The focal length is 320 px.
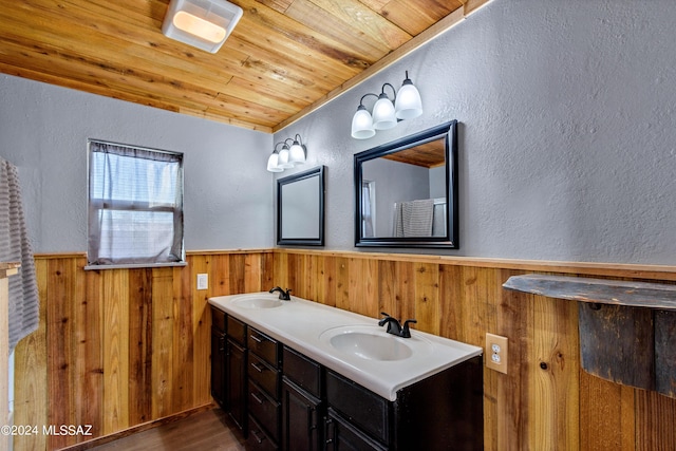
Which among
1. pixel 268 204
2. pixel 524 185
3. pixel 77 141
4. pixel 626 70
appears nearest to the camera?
pixel 626 70

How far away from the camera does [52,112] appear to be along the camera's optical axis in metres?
1.98

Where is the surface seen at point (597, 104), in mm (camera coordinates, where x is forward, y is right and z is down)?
(1038, 853, -399)

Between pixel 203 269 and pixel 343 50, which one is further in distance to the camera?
pixel 203 269

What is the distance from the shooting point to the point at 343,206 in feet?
6.96

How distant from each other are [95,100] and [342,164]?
67.6 inches

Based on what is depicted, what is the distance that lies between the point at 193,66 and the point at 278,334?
163 centimetres

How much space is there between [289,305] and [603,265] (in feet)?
5.69

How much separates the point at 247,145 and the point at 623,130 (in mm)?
2496

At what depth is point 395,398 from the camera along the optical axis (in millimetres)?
1014

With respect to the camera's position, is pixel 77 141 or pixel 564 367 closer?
pixel 564 367

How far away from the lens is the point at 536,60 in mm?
1187

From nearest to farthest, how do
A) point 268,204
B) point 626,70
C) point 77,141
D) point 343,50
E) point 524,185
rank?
1. point 626,70
2. point 524,185
3. point 343,50
4. point 77,141
5. point 268,204

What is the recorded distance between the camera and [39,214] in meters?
1.93

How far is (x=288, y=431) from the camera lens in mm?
1518

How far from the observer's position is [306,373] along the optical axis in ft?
4.55

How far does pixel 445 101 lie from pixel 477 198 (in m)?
0.49

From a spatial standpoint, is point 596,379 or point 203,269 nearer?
point 596,379

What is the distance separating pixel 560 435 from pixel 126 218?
8.63ft

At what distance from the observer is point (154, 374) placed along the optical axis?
224cm

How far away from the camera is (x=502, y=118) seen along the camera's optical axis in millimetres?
1286

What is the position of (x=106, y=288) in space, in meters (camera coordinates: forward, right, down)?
(2.10, -1.54, 0.42)

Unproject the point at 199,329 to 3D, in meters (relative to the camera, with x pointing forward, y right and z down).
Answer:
(2.44, -1.07, 0.80)
